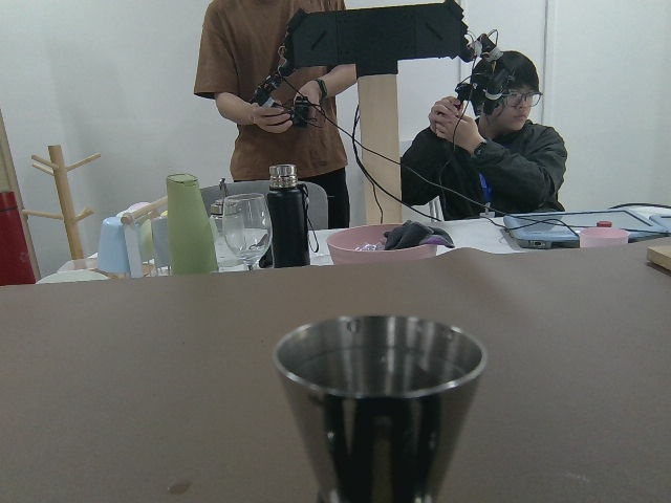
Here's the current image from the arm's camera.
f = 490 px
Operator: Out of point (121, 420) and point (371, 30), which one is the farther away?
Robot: Point (371, 30).
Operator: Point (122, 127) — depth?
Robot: 97.6 in.
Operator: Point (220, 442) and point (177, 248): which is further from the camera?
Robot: Point (177, 248).
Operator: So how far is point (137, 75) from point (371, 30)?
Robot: 66.2 in.
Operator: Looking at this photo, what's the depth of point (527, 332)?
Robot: 17.4 in.
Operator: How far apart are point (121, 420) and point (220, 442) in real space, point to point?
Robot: 3.4 in.
